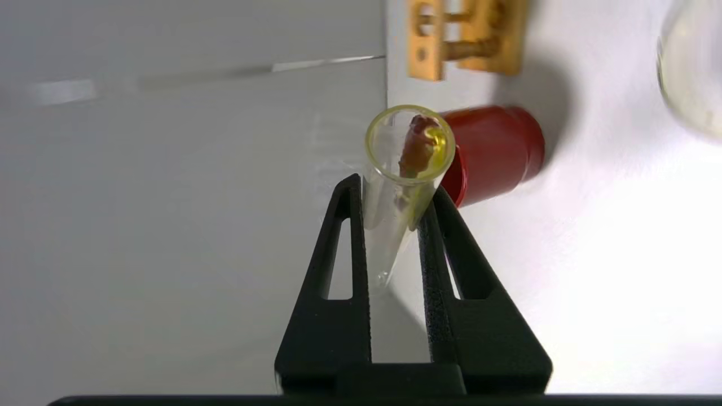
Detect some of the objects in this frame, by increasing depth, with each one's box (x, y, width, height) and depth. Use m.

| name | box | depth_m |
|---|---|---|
| clear glass container | [658, 0, 64, 139] | 0.193 |
| red cup | [441, 106, 104, 101] | 0.269 |

